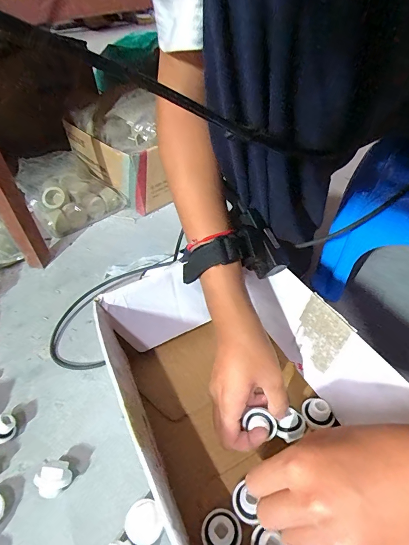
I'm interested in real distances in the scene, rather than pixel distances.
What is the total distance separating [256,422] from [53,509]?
0.209m

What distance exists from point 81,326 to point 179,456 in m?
0.230

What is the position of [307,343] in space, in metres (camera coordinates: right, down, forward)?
(0.108, 0.075, 0.351)

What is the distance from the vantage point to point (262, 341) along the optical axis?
309 millimetres

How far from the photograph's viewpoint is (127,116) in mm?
587

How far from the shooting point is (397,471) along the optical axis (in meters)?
0.176

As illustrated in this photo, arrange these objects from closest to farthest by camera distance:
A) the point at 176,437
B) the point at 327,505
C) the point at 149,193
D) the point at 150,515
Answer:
the point at 327,505 → the point at 150,515 → the point at 176,437 → the point at 149,193

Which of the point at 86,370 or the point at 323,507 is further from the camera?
the point at 86,370

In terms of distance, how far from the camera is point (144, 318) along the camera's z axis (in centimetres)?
38.6

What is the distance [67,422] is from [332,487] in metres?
0.302

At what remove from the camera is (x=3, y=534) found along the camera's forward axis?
305 millimetres

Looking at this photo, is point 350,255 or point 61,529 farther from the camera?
point 350,255

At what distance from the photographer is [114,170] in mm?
662

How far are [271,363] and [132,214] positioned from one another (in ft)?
1.481

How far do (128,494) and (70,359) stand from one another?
17.9cm

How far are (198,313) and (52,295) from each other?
248mm

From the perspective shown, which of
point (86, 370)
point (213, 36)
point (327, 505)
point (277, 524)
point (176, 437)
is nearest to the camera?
point (327, 505)

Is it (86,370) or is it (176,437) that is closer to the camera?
(176,437)

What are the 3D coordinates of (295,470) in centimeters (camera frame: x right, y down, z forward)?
(5.2, 11.3, 19.0)

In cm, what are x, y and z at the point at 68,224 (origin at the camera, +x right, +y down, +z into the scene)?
(-24.9, -8.8, 61.1)

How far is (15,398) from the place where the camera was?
0.395 m

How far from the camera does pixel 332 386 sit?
0.333 meters

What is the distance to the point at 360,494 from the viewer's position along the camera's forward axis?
0.572 feet
